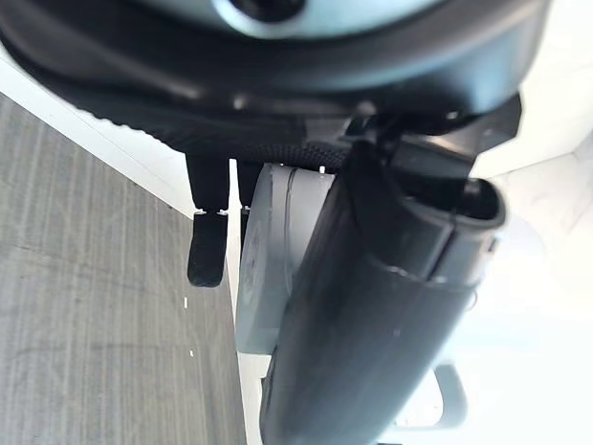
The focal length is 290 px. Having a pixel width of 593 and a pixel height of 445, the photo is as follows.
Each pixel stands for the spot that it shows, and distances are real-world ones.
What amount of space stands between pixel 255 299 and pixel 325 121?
0.057m

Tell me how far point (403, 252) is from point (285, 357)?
4.3 cm

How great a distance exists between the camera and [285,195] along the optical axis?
0.097m

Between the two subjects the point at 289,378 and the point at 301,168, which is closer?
the point at 289,378

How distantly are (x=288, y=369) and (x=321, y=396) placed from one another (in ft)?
0.035

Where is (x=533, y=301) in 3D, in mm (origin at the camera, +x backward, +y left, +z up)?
(-98, -84, -28)

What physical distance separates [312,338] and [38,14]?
7.5 cm

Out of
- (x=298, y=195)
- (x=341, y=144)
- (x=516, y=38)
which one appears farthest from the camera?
(x=298, y=195)

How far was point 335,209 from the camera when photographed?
62 millimetres

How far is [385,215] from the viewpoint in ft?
0.174

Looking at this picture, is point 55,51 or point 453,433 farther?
point 453,433

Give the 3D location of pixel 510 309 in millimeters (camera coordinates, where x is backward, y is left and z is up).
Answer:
(-98, -75, -31)

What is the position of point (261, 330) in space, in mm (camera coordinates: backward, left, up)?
(-88, 11, -33)

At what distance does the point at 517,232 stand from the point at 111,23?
0.416ft

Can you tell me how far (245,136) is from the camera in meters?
0.061

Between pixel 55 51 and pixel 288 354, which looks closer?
pixel 55 51

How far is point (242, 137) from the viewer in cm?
6.2

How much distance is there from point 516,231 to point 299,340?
0.292ft

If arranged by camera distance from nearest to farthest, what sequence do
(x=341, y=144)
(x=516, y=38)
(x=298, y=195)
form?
(x=516, y=38) → (x=341, y=144) → (x=298, y=195)

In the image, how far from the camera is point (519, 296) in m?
0.098

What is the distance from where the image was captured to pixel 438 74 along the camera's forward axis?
0.149ft

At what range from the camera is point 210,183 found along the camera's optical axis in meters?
0.137

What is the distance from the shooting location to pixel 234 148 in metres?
0.096
